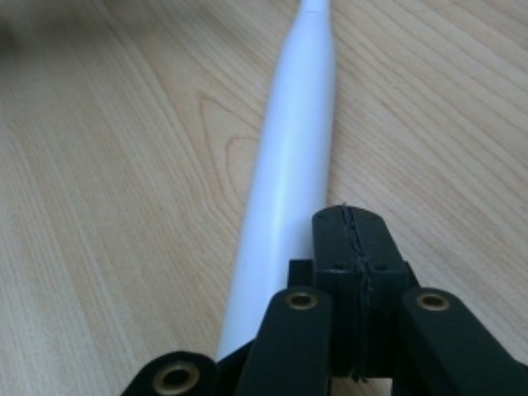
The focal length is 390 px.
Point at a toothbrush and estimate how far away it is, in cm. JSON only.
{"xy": [289, 181], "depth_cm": 12.1}
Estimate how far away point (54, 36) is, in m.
0.198
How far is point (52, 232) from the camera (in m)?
0.141
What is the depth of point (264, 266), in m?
0.092
